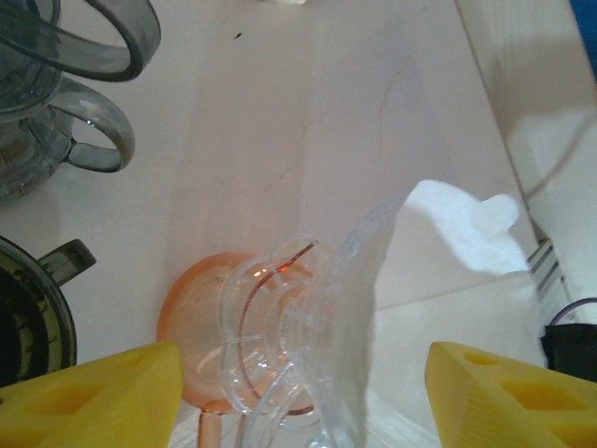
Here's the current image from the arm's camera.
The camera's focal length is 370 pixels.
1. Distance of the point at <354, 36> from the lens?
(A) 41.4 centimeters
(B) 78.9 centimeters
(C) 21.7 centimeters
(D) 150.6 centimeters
(A) 41.4 centimeters
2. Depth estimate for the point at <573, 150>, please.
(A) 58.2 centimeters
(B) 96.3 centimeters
(A) 58.2 centimeters
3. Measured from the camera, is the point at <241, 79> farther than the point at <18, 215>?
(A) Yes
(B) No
(A) Yes
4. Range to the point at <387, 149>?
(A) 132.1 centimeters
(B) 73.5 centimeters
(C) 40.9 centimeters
(C) 40.9 centimeters
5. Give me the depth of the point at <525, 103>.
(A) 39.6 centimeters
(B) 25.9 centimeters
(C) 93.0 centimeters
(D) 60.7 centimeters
(D) 60.7 centimeters
